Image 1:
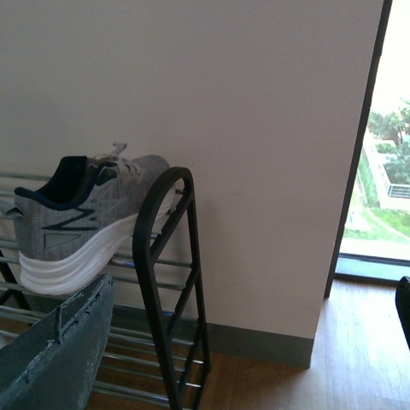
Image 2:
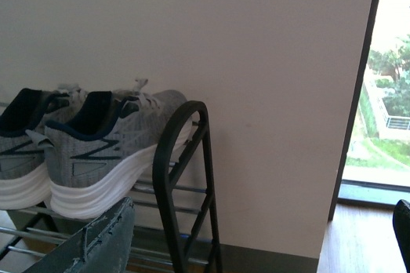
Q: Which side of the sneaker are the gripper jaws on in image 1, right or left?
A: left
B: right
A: B
